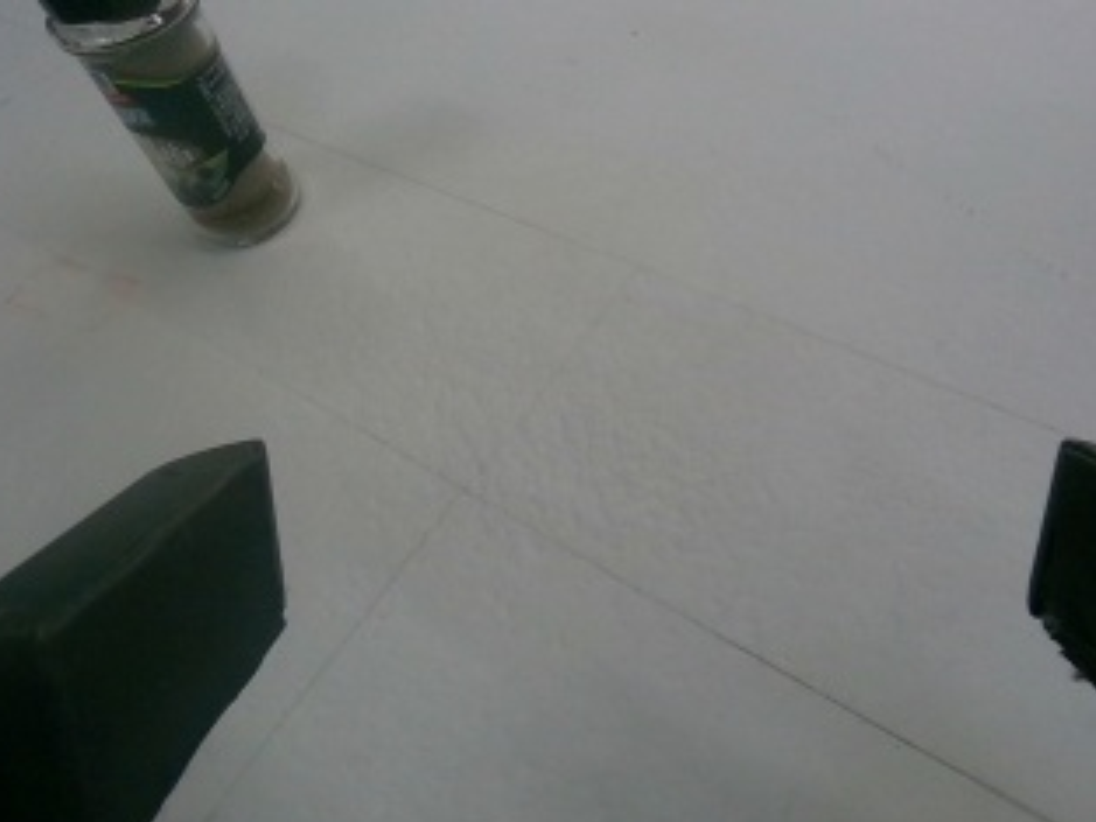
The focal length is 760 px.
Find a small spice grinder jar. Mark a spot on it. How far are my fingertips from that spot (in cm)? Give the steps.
Where the fingertips would meet: at (643, 463), depth ≈ 11.2 cm
Small spice grinder jar: at (145, 43), depth ≈ 20.6 cm
Ahead = object depth − fingertip depth = 20.6 − 11.2 = 9.4 cm
Right of the fingertips ≈ -12.8 cm
Down from the fingertips ≈ -10.9 cm
Distance = √(ahead² + right² + down²) = √(9.4² + (-12.8)² + (-10.9)²) = 19.3 cm
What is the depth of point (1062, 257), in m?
0.23
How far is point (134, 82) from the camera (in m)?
0.21
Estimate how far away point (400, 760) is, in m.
0.17
